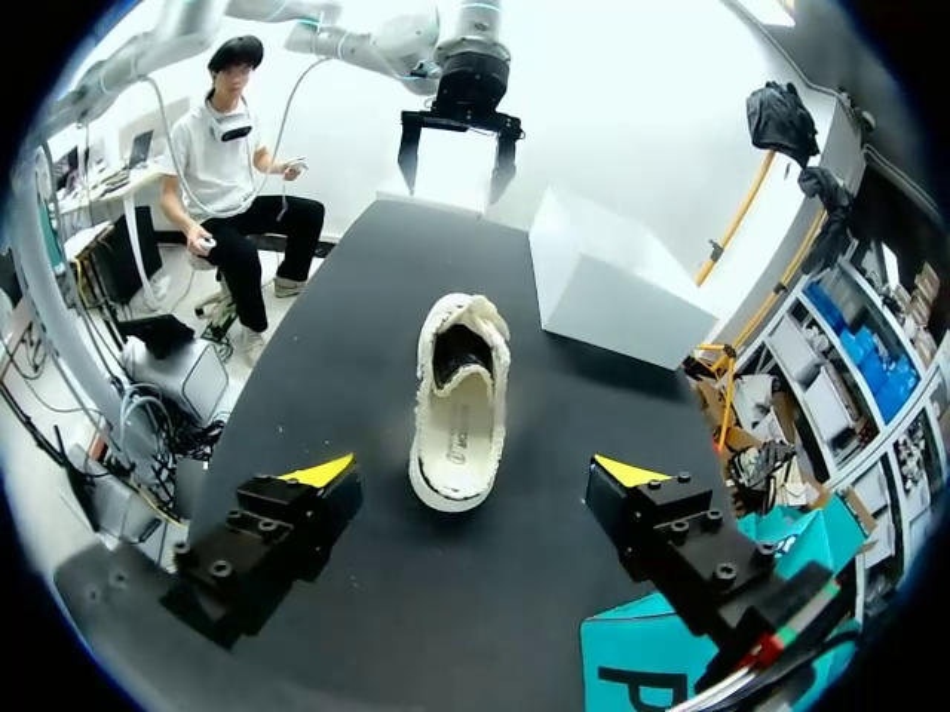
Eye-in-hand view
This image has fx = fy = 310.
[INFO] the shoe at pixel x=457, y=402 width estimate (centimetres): 8
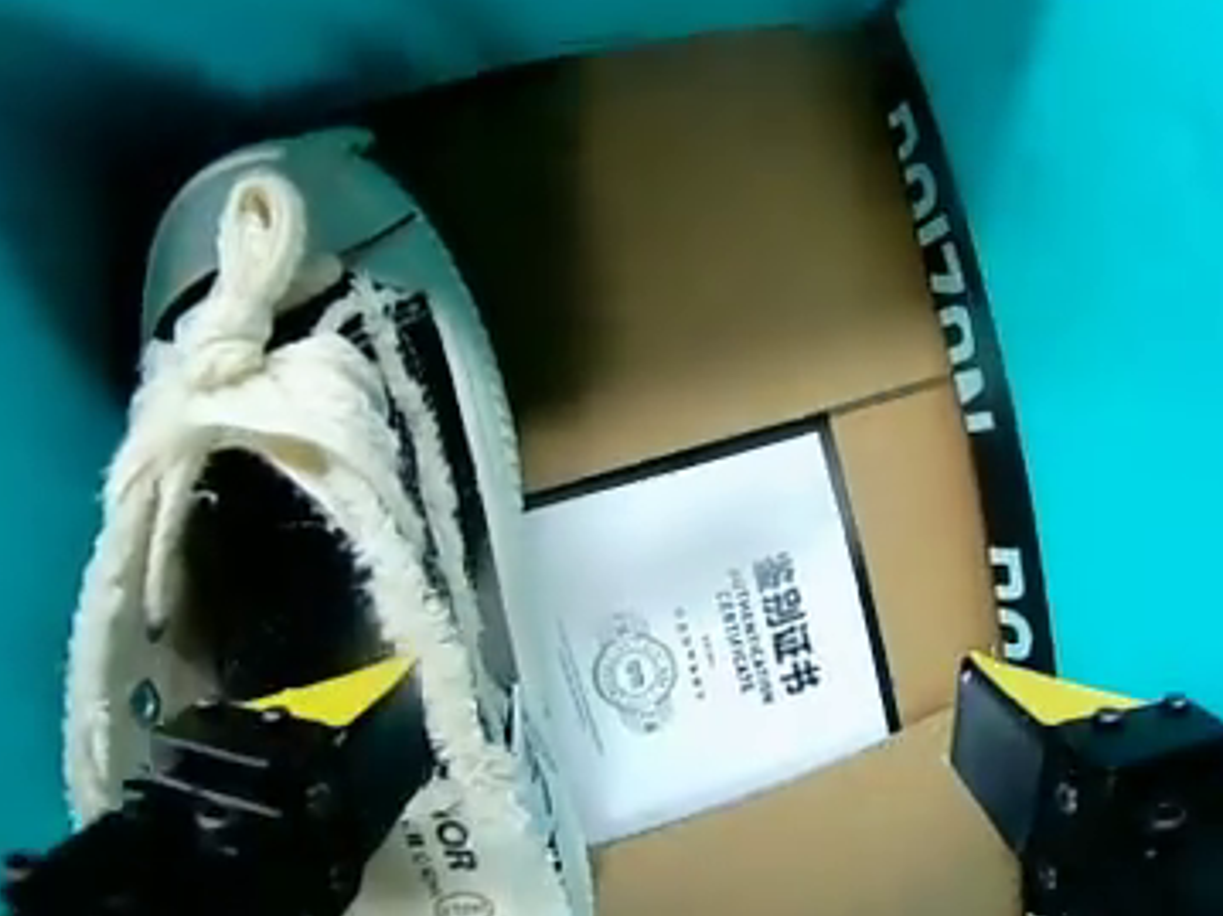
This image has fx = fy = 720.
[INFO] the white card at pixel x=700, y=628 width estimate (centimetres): 10
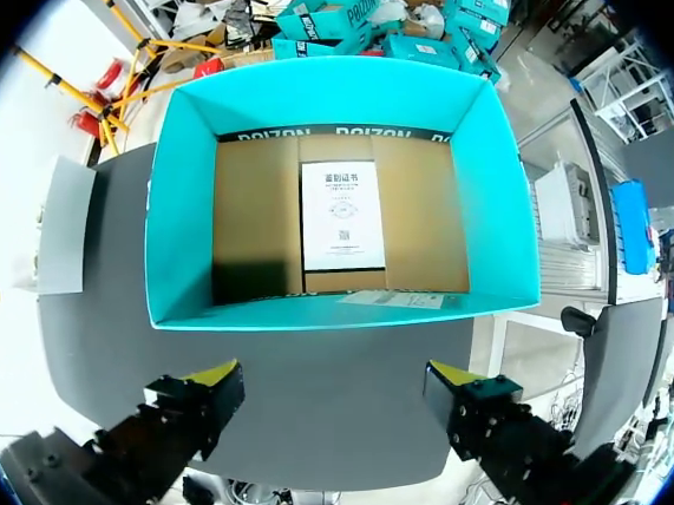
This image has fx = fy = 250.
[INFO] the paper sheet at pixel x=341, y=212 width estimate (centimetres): 11
